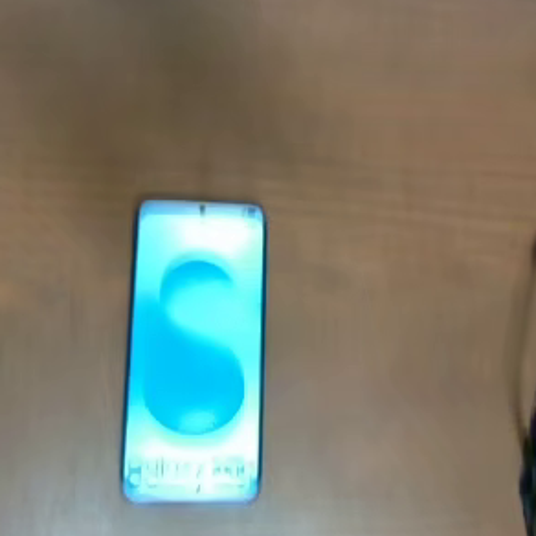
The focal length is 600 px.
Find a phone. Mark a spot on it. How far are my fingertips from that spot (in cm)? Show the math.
Where the fingertips would meet: pixel (243, 448), depth ~ 9.5 cm
Phone: pixel (197, 294), depth ~ 33.3 cm
Ahead = object depth - fingertip depth = 33.3 - 9.5 = 23.8 cm
Right of the fingertips ~ -2.8 cm
Down from the fingertips ~ -0.2 cm
Total distance = sqrt(ahead**2 + right**2 + down**2) = sqrt(23.8**2 + (-2.8)**2 + (-0.2)**2) = 24.0 cm
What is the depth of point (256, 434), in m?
0.328
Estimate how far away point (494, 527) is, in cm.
34.5
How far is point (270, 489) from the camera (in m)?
0.330
